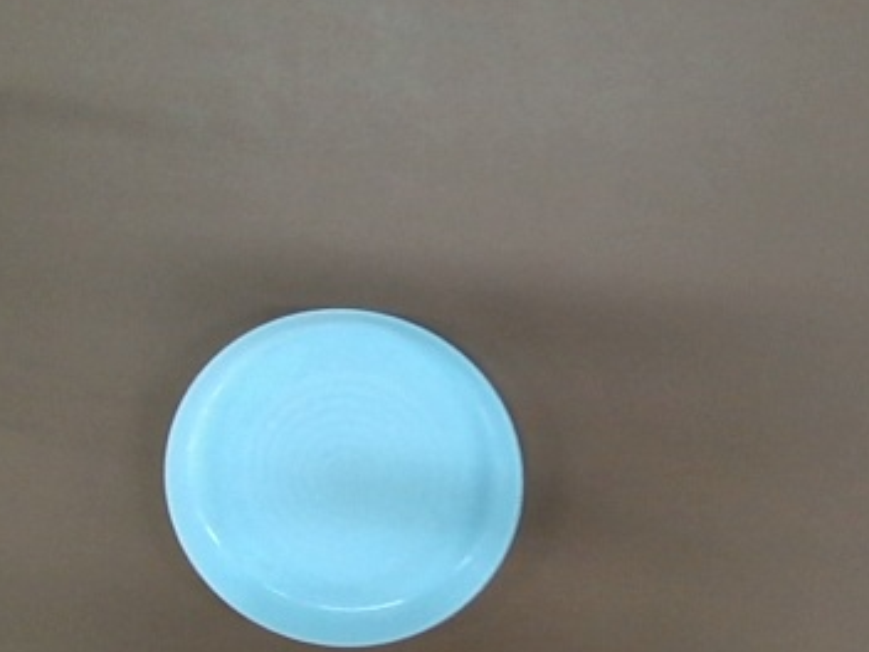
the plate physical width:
19 cm
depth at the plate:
51 cm
